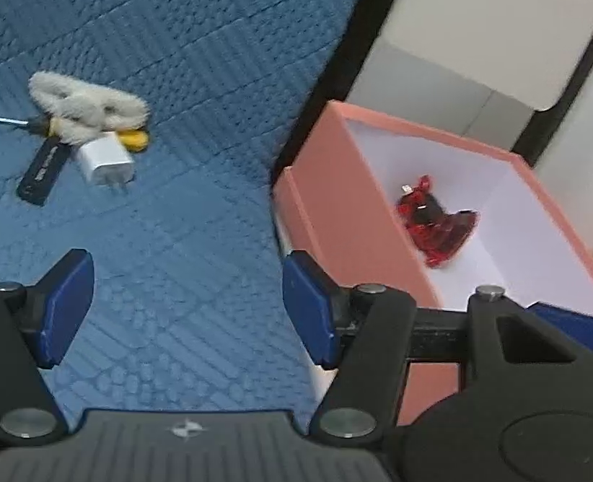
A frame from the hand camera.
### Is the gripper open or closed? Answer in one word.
Open

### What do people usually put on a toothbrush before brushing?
Toothpaste

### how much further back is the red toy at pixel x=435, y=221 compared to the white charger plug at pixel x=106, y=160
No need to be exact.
5 inches

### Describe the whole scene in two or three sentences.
A blue quilted cover fills much of the view, with a fluffy white item, a white charger plug and a few tool-like objects grouped at the upper left. On the right is a pink box with a white inside, holding a shiny red and black object. The black gripper with blue finger pads is along the bottom.

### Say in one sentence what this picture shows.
A gripper is held over a blue quilted cover with a few small items on it, beside a pink box holding a shiny red object.

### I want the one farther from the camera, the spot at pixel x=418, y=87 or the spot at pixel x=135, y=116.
the spot at pixel x=418, y=87

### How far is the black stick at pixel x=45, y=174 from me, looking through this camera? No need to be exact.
17 inches

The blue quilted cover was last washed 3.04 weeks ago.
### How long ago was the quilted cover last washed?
It was last washed 3.04 weeks ago.

